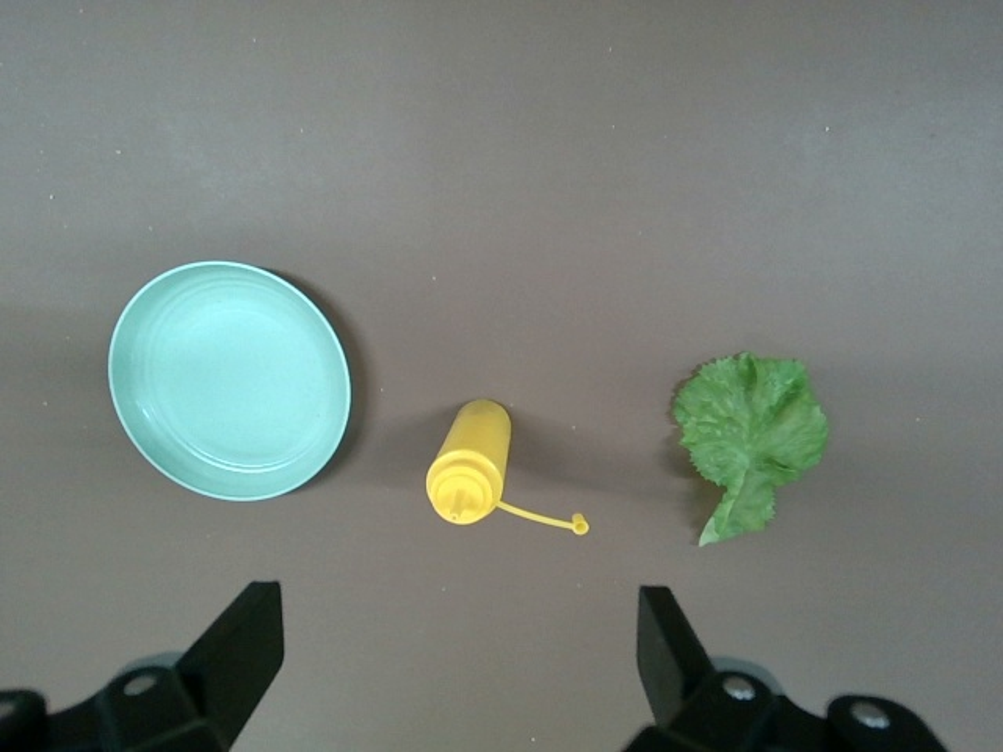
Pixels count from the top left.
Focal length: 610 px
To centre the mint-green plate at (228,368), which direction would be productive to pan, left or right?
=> Left
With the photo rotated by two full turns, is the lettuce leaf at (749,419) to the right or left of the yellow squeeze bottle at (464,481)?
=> Right
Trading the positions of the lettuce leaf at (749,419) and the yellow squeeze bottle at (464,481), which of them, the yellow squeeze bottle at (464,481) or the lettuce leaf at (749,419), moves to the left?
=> The lettuce leaf
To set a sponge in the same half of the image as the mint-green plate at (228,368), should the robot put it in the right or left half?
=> Left
